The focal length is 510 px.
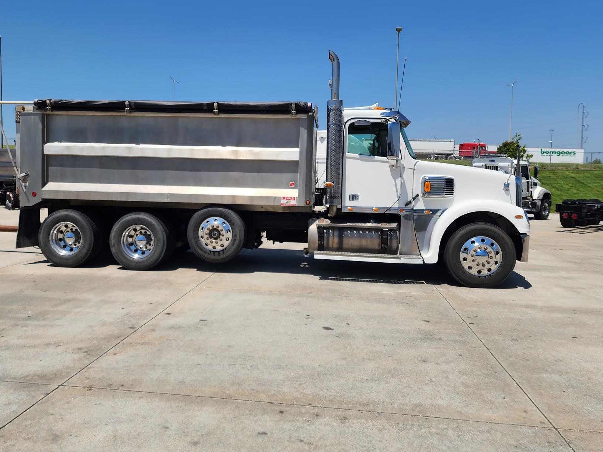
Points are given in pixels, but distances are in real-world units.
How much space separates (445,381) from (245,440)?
6.25 ft

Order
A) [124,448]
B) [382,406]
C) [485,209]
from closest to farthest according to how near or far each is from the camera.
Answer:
[124,448]
[382,406]
[485,209]

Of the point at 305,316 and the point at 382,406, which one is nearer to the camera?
the point at 382,406

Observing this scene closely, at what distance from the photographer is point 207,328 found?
18.3ft

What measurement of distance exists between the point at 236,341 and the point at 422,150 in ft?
18.0

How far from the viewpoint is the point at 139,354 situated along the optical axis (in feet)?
15.4

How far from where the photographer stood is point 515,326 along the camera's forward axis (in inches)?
242

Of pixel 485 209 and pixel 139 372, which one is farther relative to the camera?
pixel 485 209

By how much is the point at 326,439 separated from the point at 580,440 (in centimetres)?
169

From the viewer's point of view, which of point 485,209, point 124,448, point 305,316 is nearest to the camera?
point 124,448

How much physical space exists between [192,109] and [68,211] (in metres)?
2.80

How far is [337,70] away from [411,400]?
5690 millimetres

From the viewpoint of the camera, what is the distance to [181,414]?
142 inches

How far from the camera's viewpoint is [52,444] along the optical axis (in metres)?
3.13

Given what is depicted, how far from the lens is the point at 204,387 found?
407 centimetres

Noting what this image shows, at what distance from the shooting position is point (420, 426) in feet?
11.8

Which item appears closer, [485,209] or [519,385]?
[519,385]

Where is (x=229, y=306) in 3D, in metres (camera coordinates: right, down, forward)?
(-0.92, 1.02, 6.49)

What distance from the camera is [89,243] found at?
28.2ft

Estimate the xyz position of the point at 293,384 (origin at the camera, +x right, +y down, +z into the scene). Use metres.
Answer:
(-0.07, 1.29, 4.20)

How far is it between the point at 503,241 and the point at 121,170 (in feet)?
20.4

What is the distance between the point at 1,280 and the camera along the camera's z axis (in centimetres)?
761

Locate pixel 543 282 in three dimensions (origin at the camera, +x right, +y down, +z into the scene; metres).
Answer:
(4.03, 0.94, 8.86)
